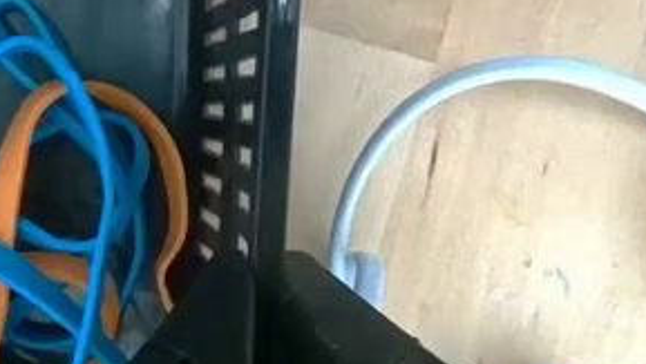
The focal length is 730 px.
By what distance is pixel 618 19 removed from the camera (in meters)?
0.163

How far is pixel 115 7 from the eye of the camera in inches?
5.54

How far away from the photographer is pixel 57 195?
0.470 feet

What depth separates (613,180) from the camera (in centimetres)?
16.7

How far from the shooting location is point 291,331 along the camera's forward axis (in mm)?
88

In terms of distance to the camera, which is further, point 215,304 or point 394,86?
point 394,86

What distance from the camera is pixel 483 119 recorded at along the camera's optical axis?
16.0cm

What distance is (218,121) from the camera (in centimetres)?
12.5

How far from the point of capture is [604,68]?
160mm

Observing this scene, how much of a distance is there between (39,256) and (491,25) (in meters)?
0.103

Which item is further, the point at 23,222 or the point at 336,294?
the point at 23,222

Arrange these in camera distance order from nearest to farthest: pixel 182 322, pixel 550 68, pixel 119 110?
1. pixel 182 322
2. pixel 119 110
3. pixel 550 68

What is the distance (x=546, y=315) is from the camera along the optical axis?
6.57 inches

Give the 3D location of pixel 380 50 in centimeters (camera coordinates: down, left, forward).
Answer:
(-2.8, -1.1, 15.4)

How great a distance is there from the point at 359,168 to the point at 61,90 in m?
0.061

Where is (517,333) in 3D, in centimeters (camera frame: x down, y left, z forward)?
(3.3, -4.1, 16.6)

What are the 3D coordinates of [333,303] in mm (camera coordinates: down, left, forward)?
(14, -1, 89)

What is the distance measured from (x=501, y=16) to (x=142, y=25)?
0.075 m

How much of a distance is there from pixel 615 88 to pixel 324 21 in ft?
0.196

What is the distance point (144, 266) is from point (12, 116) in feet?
0.134

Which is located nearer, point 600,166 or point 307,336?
point 307,336

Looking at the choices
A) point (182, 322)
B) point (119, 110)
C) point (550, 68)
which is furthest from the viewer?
point (550, 68)

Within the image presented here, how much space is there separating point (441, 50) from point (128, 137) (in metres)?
0.067
